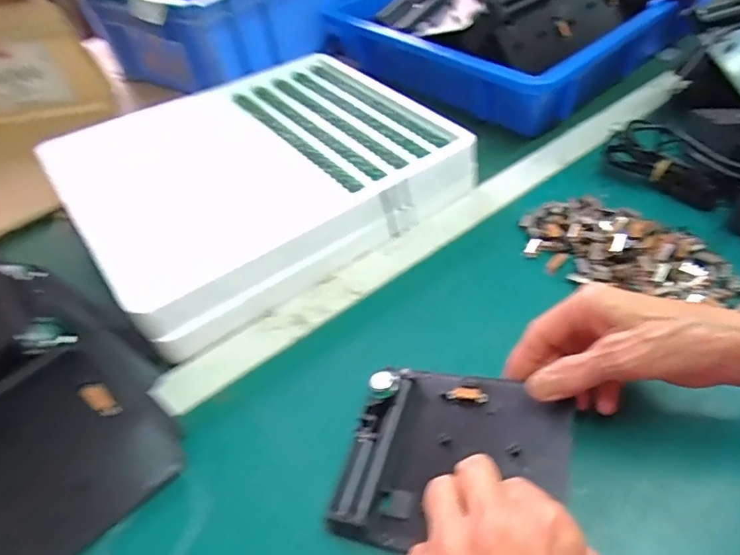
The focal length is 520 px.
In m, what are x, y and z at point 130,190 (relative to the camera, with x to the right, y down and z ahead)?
(-0.210, -0.078, 0.496)

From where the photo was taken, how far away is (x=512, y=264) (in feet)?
1.42

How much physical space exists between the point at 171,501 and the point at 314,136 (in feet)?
1.14

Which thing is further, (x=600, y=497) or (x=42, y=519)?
(x=42, y=519)

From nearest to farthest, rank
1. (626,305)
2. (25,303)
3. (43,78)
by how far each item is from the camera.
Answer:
(626,305) → (25,303) → (43,78)

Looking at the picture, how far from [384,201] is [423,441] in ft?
0.69

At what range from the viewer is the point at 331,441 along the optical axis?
1.123 feet

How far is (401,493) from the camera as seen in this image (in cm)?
30.2

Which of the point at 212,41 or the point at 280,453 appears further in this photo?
the point at 212,41

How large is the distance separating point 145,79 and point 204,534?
658mm

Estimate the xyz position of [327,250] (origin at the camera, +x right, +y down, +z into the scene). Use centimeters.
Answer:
(-3.3, -2.3, 44.4)

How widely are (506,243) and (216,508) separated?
0.29 meters

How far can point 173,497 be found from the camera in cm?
33.5

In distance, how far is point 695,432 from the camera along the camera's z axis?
320 millimetres

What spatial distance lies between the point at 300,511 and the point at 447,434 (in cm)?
9.9

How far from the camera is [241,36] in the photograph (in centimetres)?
65.0

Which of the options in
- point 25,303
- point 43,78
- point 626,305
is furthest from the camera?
point 43,78

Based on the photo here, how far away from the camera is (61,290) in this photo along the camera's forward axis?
1.440 ft

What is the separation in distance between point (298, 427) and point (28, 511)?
6.22 inches

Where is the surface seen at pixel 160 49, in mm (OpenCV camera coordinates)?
(-257, -285, 687)

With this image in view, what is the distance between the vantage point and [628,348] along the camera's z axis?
0.890 ft

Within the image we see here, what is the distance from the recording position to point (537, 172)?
0.54m

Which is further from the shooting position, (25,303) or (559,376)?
(25,303)
